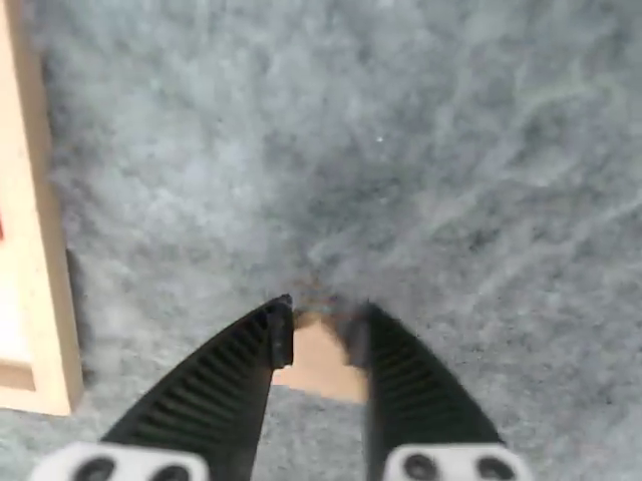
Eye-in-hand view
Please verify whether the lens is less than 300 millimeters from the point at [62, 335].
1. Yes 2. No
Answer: 1
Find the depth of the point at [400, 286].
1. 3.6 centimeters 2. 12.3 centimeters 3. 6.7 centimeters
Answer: 2
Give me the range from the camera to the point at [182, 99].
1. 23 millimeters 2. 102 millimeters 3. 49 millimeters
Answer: 2
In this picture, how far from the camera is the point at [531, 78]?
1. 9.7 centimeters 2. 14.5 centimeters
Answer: 1
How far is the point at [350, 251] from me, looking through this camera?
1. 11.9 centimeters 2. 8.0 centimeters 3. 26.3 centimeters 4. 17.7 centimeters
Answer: 1
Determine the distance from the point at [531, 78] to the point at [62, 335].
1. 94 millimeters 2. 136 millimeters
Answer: 2
